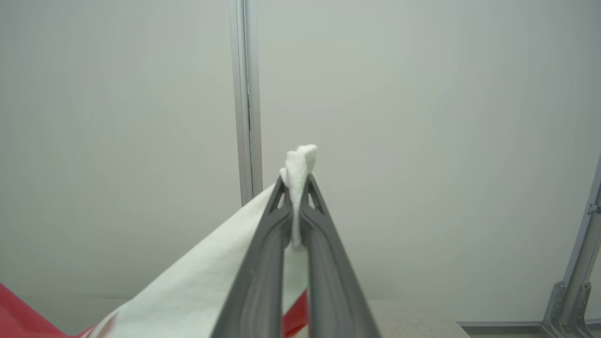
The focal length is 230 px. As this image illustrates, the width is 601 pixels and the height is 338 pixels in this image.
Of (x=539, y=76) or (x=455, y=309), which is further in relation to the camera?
(x=455, y=309)

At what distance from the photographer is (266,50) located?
610mm

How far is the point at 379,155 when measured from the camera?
0.648 meters

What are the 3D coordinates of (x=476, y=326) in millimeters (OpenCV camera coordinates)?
(588, 528, 722)

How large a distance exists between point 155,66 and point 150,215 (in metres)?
0.450

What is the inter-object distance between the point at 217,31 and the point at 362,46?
15.23 inches

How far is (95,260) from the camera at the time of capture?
0.756 m

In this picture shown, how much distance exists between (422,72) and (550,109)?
14.75 inches

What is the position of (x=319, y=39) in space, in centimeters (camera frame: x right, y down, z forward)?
(5.4, -33.2, 59.6)

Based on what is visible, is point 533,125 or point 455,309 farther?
point 455,309

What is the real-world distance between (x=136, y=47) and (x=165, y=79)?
11.9 centimetres

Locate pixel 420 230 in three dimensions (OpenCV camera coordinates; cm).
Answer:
(36.6, 19.2, 68.6)

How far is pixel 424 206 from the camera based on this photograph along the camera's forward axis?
0.670 metres

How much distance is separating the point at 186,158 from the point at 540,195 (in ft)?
3.447

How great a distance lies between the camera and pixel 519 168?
62.9cm

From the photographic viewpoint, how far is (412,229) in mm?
688

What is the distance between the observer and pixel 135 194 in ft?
2.316

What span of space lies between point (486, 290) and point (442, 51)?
75.0 centimetres

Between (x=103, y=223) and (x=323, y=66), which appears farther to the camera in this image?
(x=103, y=223)

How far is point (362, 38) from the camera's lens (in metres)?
0.589

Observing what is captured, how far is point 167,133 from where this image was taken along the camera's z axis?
0.668 m
